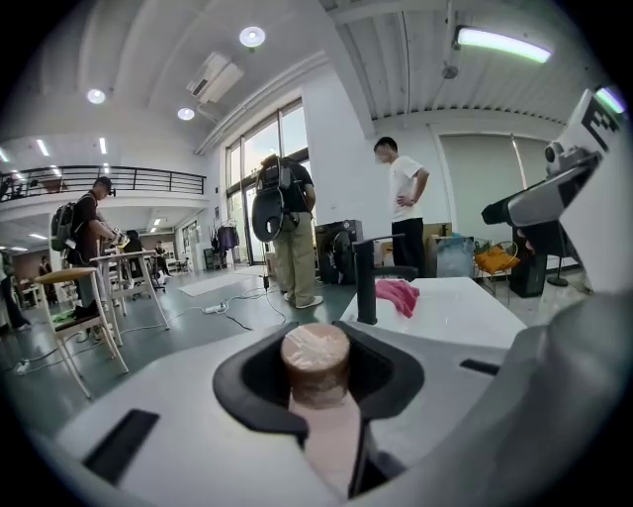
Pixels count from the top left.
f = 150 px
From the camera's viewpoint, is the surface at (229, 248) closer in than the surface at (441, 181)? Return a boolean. False
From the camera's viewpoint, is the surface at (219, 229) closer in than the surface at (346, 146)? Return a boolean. False
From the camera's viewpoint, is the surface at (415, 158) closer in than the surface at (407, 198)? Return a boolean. False
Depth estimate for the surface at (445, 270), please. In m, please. Roughly 1.58 metres
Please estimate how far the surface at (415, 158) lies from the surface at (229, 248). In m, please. Roughly 5.15 metres
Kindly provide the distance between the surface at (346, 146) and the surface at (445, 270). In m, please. Roughly 2.66 metres
